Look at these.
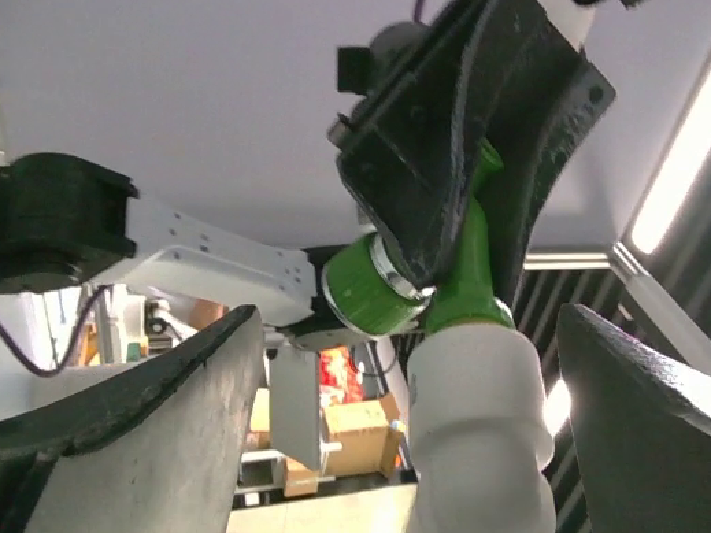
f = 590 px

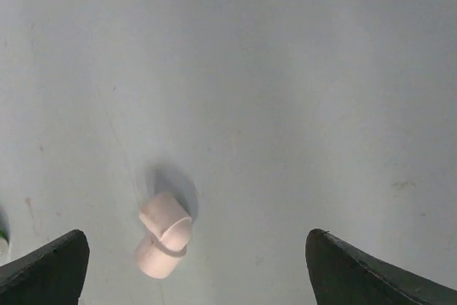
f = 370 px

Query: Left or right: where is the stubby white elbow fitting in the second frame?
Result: left
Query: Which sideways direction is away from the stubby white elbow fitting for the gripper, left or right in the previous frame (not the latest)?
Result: left
